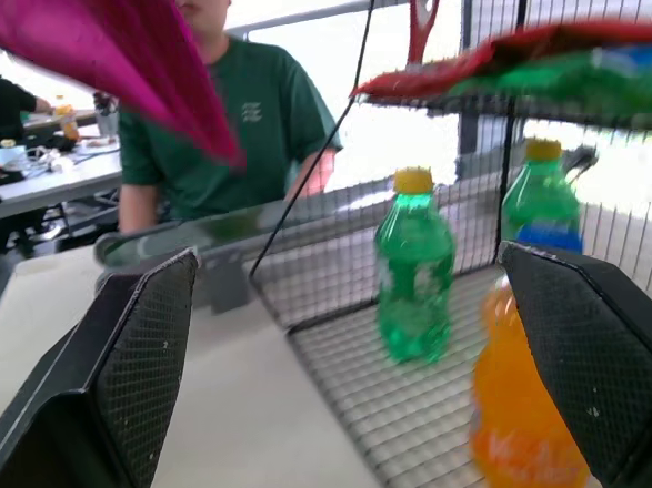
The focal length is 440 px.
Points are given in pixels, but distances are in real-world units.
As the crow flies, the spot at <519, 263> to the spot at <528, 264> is 0.004 meters.
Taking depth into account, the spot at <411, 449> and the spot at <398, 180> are 0.181 meters apart.
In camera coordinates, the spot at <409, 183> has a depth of 0.313 meters.
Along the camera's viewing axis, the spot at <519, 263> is 0.096 meters out.
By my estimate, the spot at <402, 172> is 0.316 meters from the camera.
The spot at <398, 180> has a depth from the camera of 0.318 meters.
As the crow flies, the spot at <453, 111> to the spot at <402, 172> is 0.080 meters.
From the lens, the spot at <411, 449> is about 0.283 meters away.
